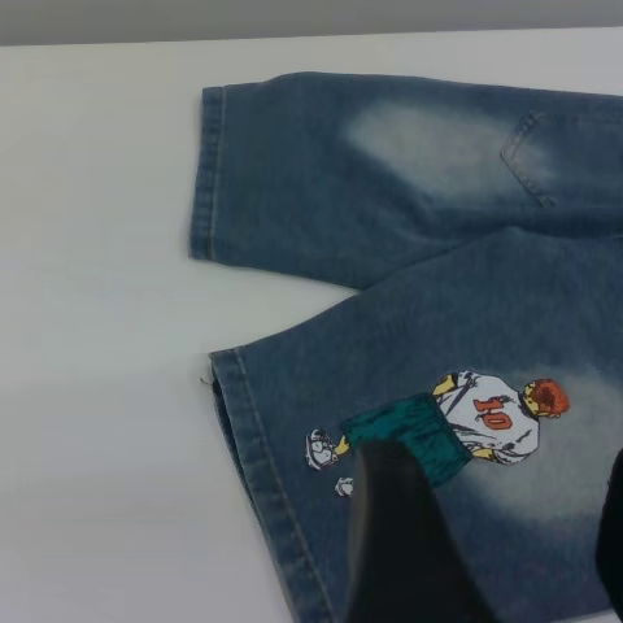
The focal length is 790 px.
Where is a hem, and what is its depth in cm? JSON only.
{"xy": [240, 421], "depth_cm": 46.9}
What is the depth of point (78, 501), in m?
0.440
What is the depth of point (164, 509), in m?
0.439
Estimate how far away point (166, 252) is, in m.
0.552
